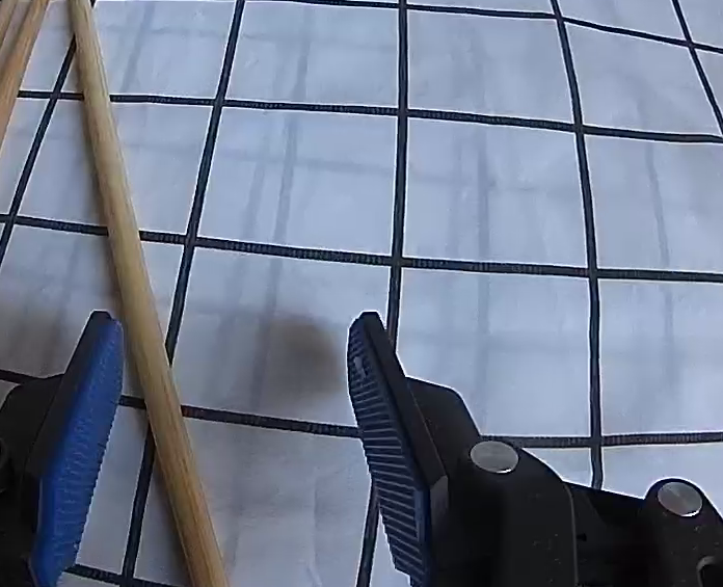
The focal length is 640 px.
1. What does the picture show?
An open gripper is held over a checked cloth, with a long wooden stick between its jaws and more wood at the top left corner.
2. Could you tell me how far apart the spot at (389, 568) and the spot at (152, 48) really are?
144 millimetres.
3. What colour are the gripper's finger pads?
The finger pads are blue.
4. is the spot at (152, 48) further away than 80 millimetres from cam
(Y/N)
Y.
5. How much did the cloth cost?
I can't tell the cloth's price from the photo.
6. How far off is the grid-patterned cloth at (491, 100) from whoever took this picture?
159 millimetres.
